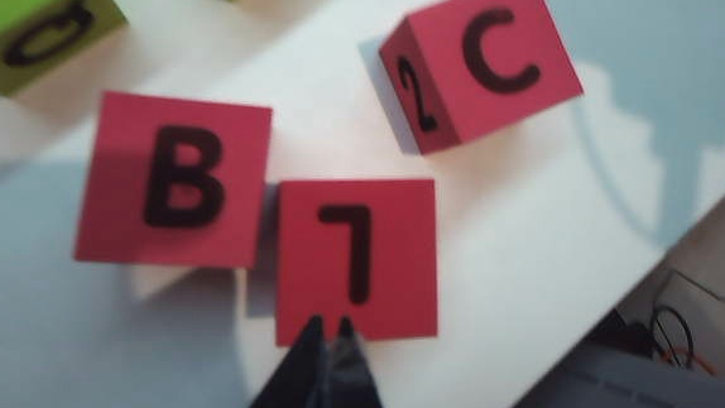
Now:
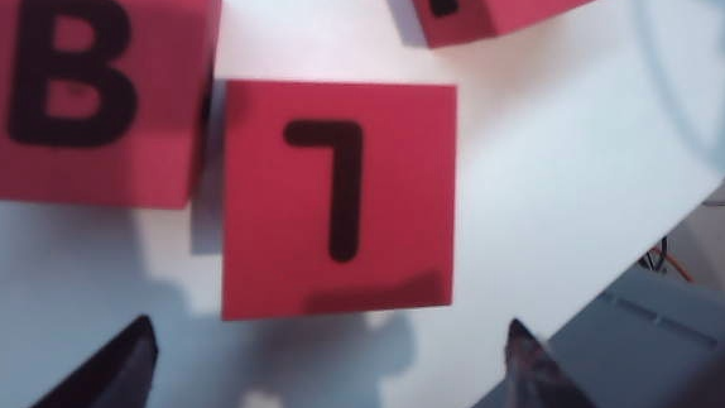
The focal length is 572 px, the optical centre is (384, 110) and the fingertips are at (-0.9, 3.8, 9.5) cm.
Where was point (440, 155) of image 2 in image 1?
[425, 227]
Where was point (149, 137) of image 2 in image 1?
[232, 219]
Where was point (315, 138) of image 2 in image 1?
[338, 218]
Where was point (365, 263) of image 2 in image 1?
[375, 305]
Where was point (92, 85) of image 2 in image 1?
[197, 187]
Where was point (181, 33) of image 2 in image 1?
[253, 151]
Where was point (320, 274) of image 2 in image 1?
[343, 313]
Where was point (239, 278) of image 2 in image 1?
[287, 316]
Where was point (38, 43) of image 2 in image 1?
[165, 162]
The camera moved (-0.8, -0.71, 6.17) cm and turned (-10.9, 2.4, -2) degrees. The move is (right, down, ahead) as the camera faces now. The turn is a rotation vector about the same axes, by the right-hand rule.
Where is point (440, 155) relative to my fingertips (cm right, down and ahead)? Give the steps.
Same point in image 1: (425, 227)
Lens distortion: small
Without the rotation = (425, 227) rotated by (10.9, -2.4, 2) degrees = (398, 117)
Parallax in x = 398 − 440 = -42 px
Pixels from centre = 398 − 384 = 14 px
Depth = (focal length × move right − pixels from centre × move ahead) ÷ parallax = (572 × (-0.8) − 14 × 6.17) ÷ (-42) = (-457.6 − 86.38) ÷ (-42) = -543.98 ÷ (-42) = 13.0 cm
Right of the camera = (x − centre x) × depth ÷ focal length = (440 − 384) × 13.0 ÷ 572 = 1.3 cm
Down from the camera = (y − centre y) × depth ÷ focal length = (155 − 110) × 13.0 ÷ 572 = 1.0 cm
Offset = (right, down, depth) − fingertips = (1.3, 1.0, 13.0) − (-0.9, 3.8, 9.5) = (2.2, -2.8, 3.5) cm
Between the fingers? no
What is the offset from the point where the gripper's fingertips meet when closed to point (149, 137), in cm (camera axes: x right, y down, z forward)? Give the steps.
Same point in image 1: (232, 219)
Lens distortion: small
Without the rotation = (232, 219) rotated by (10.9, -2.4, 2) degrees = (207, 104)
Parallax in x = 207 − 149 = 58 px
Pixels from centre = 207 − 384 = -177 px
Depth = (focal length × move right − pixels from centre × move ahead) ÷ parallax = (572 × (-0.8) − (-177) × 6.17) ÷ 58 = (-457.6 − (-1092.09)) ÷ 58 = 634.49 ÷ 58 = 10.9 cm
Right of the camera = (x − centre x) × depth ÷ focal length = (149 − 384) × 10.9 ÷ 572 = -4.5 cm
Down from the camera = (y − centre y) × depth ÷ focal length = (137 − 110) × 10.9 ÷ 572 = 0.5 cm
Offset = (right, down, depth) − fingertips = (-4.5, 0.5, 10.9) − (-0.9, 3.8, 9.5) = (-3.6, -3.3, 1.4) cm
Between the fingers? no
